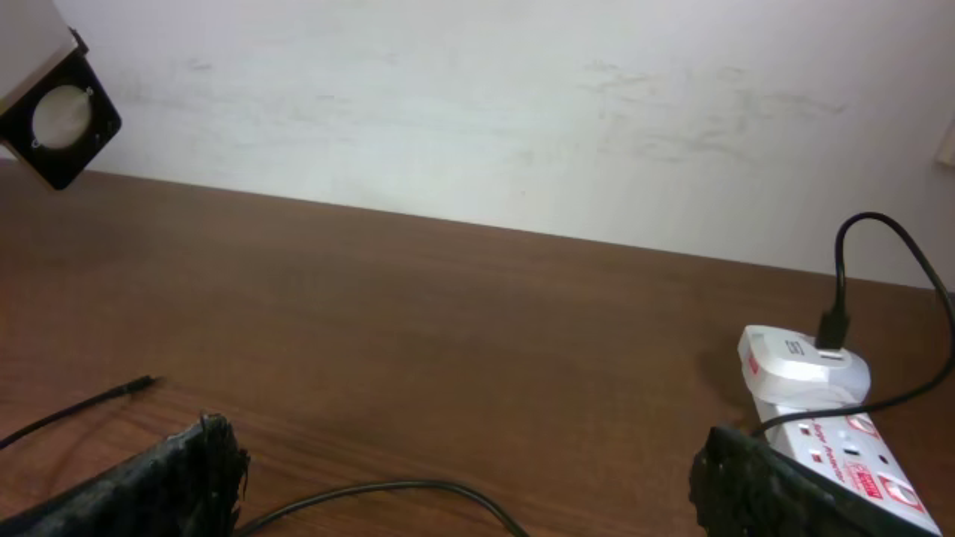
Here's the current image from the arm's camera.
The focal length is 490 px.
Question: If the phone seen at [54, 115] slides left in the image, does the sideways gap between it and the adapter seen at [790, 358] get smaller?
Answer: No.

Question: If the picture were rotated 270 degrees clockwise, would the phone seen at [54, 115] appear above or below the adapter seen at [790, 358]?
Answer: Below.

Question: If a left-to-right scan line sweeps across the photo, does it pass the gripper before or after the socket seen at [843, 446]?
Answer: Before.

